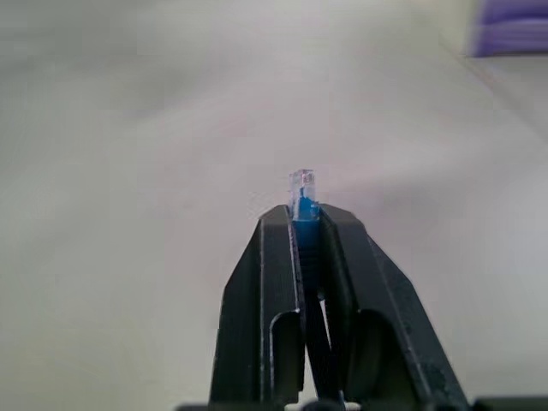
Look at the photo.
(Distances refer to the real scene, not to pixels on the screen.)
spatial distance point <288, 211> to point <330, 220>: 0.014 m
point <330, 220> depth value: 0.078 m
point <505, 22> depth value: 0.183 m
relative depth point <472, 56> wrt point <335, 231>: 0.109 m
depth order point <288, 211> vs point <301, 336> - farther: point <288, 211>
